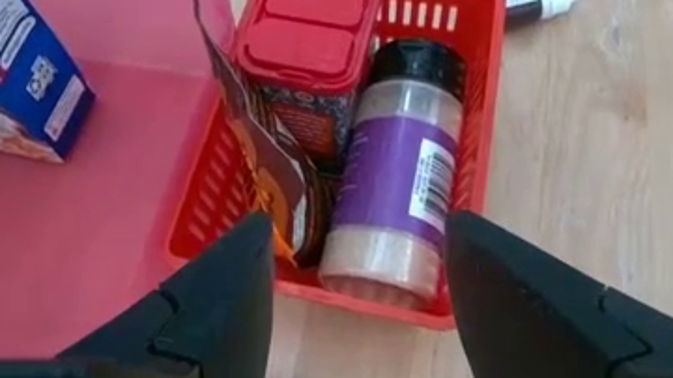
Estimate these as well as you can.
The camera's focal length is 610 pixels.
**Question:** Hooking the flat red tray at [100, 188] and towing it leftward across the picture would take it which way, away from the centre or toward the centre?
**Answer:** away from the centre

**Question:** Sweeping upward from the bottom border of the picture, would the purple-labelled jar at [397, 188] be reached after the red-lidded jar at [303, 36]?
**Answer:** no

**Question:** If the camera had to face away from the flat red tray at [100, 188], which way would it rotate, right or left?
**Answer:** right

